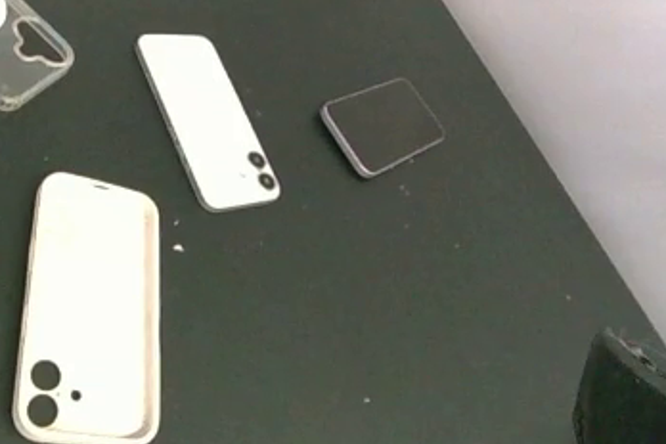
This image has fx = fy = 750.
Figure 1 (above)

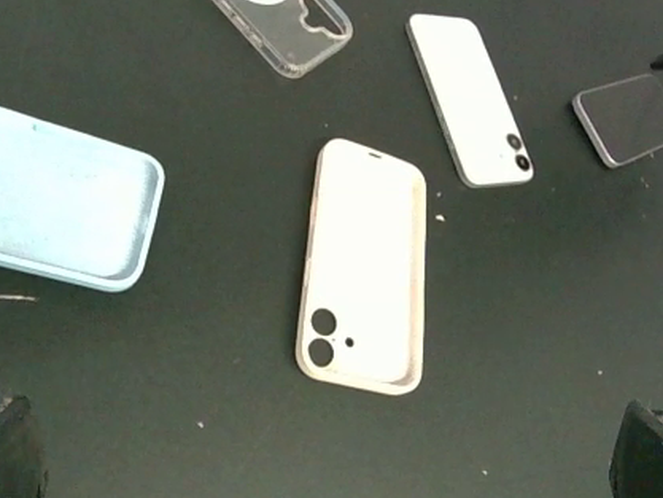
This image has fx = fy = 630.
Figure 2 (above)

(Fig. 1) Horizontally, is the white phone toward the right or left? left
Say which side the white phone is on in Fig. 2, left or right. right
